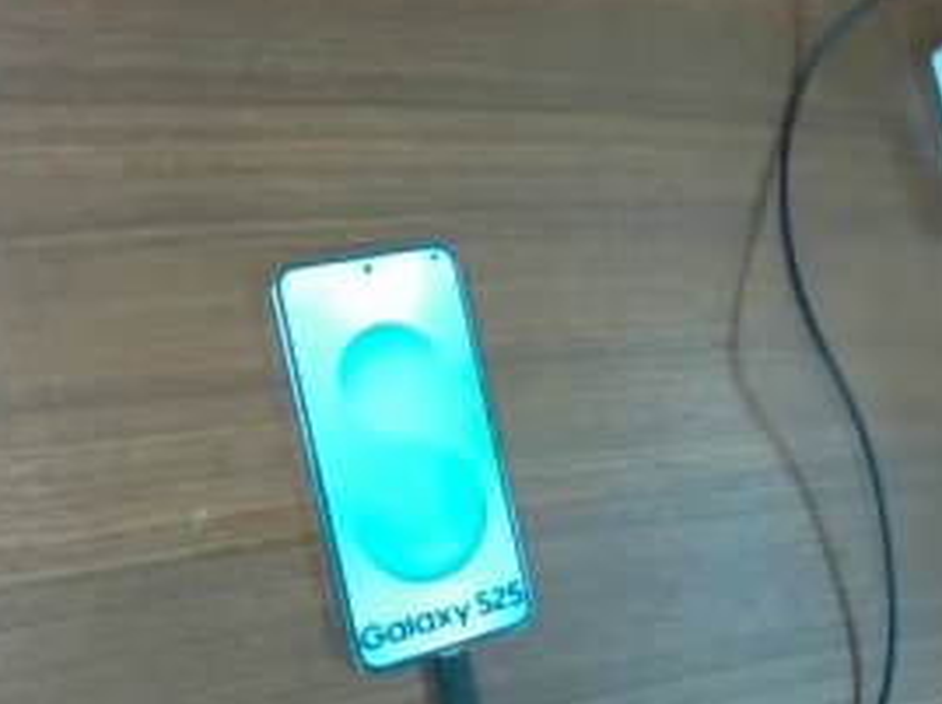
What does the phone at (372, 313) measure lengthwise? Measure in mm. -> 147 mm
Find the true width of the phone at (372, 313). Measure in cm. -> 6.9 cm
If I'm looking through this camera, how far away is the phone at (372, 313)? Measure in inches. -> 16.3 in
